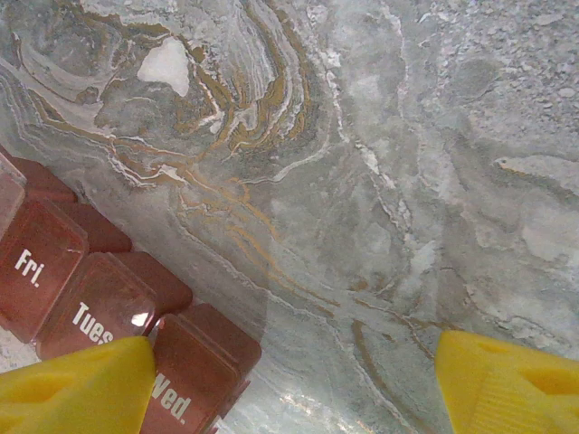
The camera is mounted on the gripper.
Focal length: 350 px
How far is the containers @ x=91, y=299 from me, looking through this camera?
0.099 m.
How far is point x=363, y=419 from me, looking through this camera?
0.103 m.
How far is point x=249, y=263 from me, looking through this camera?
0.113 m.
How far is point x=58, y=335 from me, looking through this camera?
0.101 m.
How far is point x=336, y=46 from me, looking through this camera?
0.108 m.
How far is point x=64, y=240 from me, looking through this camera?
0.103 m.
